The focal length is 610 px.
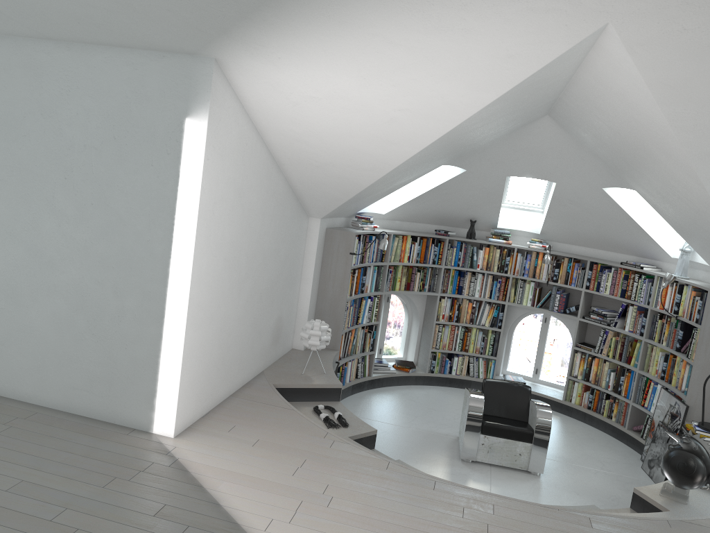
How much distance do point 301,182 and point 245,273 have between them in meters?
1.12

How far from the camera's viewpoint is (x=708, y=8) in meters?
2.73

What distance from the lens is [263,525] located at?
3.41 m

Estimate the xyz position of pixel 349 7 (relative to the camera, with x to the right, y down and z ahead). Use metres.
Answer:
(-0.03, -1.27, 3.25)

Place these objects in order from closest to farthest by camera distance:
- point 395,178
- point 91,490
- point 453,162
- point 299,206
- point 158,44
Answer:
point 91,490 → point 158,44 → point 395,178 → point 299,206 → point 453,162

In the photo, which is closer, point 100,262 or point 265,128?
point 100,262

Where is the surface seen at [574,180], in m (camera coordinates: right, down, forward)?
(2.50, -0.77, 7.00)

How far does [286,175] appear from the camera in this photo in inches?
223

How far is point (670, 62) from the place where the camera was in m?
3.12

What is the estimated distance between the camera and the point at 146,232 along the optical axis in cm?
422

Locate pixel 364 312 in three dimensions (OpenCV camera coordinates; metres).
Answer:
(0.11, 0.79, 7.54)

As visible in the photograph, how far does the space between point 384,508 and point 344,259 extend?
11.4 ft

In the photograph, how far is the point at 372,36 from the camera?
344cm

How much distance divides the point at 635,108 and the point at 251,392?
147 inches

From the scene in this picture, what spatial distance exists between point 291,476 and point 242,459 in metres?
0.37

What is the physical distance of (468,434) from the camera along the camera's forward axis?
6.12 metres

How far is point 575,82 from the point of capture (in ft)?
14.3

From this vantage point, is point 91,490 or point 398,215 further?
point 398,215

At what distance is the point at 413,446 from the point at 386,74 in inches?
161

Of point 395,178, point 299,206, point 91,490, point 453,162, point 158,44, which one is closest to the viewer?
point 91,490

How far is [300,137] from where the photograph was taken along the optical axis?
4861 millimetres

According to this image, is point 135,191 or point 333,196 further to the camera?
point 333,196

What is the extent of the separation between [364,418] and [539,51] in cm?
481
